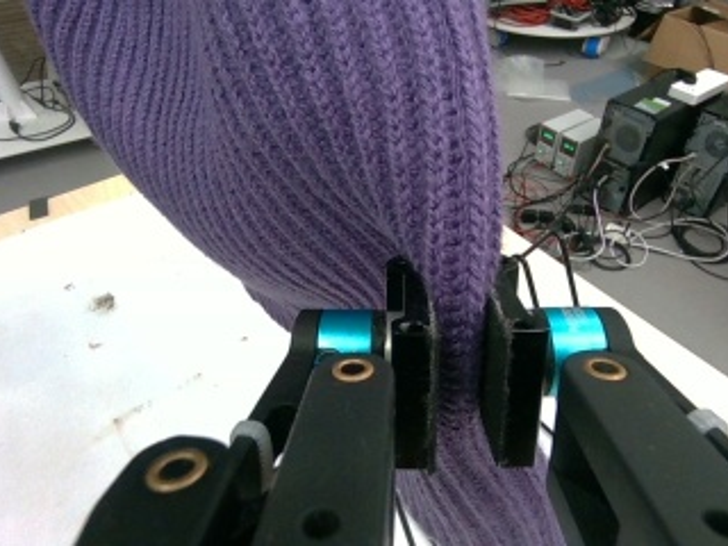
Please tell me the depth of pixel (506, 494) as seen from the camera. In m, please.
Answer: About 0.136 meters.
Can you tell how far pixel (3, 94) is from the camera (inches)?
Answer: Depth: 78.5 inches.
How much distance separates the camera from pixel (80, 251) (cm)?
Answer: Around 56.9 centimeters.
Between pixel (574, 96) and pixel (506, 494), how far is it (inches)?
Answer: The distance is about 98.5 inches.
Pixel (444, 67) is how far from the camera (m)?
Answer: Its depth is about 0.083 meters.
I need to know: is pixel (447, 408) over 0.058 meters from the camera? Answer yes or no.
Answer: yes
